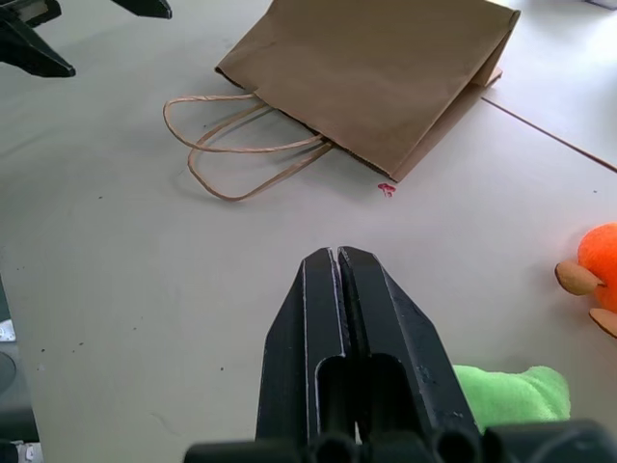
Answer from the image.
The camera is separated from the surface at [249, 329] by 22.1 cm.
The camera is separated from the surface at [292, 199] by 27.4 cm.
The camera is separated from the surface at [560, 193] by 26.0 cm.
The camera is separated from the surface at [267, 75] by 33.4 cm.
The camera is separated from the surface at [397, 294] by 7.7 cm.
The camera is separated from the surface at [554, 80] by 33.4 cm.
